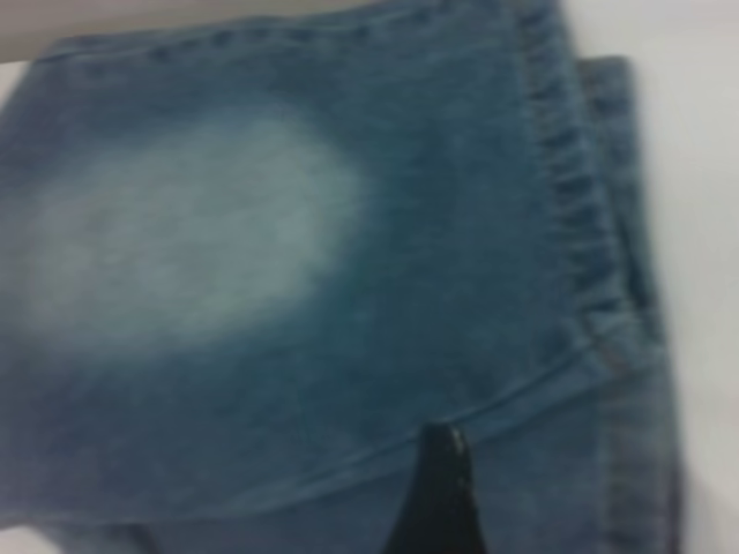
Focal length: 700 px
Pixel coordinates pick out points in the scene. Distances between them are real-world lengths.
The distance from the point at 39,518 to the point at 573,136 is 10.8 inches.
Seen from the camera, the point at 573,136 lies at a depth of 11.5 inches.
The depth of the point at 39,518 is 11.6 inches.
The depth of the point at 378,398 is 10.5 inches.
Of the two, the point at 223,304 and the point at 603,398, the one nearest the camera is the point at 603,398.
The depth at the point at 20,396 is 12.5 inches.
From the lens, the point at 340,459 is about 10.2 inches away.
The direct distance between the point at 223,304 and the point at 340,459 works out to 3.3 inches.
